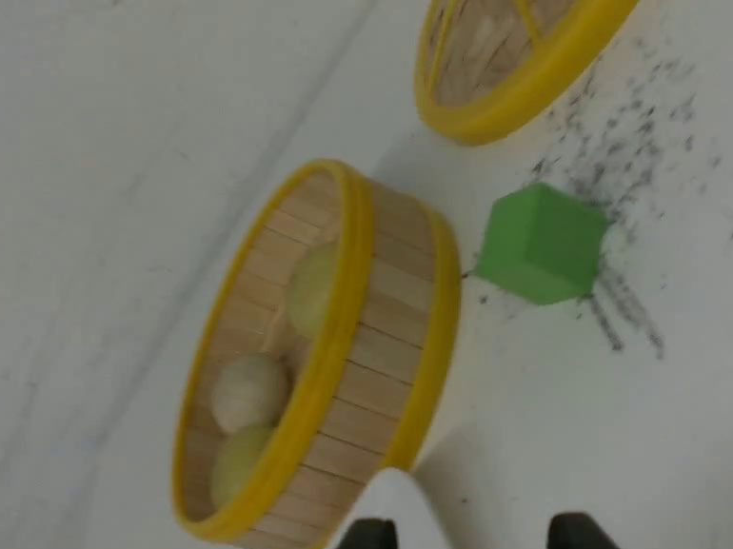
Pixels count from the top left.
1. the green cube, width
Approx. 4.6 centimeters
2. Distance, the green cube located at x=544, y=226 to the basket located at x=366, y=372?
Approx. 11.2 centimeters
3. Please report the distance between the lens and the basket located at x=366, y=372.
Approx. 39.1 centimeters
